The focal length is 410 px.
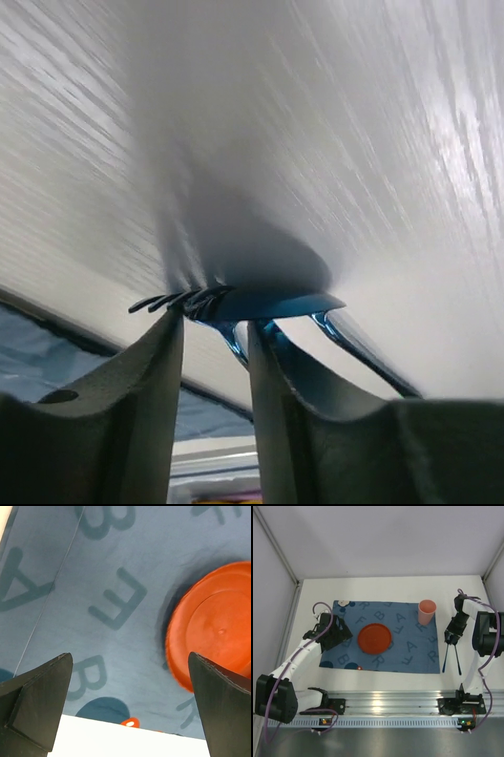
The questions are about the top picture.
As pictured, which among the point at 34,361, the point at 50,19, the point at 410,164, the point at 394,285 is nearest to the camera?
the point at 50,19

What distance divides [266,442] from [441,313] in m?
0.10

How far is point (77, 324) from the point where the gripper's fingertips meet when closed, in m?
0.05

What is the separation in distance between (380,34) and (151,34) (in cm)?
3.7

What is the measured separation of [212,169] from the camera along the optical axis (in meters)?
0.09

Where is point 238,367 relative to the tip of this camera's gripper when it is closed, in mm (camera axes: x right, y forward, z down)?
(7, 45, 33)

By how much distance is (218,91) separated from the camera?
0.242 ft

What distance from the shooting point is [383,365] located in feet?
0.67

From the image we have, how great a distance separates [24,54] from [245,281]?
0.276ft

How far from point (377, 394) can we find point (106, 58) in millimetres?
227

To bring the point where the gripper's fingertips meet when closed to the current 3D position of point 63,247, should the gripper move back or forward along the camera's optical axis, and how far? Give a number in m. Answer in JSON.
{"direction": "back", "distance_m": 0.039}

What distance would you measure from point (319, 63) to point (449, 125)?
0.101 feet

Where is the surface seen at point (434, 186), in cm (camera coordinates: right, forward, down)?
(4.2, 9.8, -1.5)

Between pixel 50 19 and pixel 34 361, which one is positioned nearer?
pixel 50 19

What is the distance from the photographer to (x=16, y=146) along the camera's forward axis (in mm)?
80

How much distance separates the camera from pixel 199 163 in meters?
0.09

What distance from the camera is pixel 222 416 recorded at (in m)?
0.26

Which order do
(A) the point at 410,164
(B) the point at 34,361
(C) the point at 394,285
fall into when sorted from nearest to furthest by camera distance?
(A) the point at 410,164, (C) the point at 394,285, (B) the point at 34,361

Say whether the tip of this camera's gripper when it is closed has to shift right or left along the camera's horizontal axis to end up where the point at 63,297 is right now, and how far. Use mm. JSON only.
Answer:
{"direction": "left", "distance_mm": 49}

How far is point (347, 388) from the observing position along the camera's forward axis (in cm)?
7.8

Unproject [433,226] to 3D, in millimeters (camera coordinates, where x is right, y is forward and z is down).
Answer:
(47, 110, -7)

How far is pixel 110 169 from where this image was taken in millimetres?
87

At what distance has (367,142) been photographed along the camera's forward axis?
0.282ft

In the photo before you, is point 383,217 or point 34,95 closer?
point 34,95

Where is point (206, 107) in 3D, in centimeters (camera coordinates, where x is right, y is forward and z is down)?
(-0.9, 7.6, -2.7)

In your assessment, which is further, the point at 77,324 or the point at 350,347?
the point at 350,347

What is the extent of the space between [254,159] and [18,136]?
0.157 ft
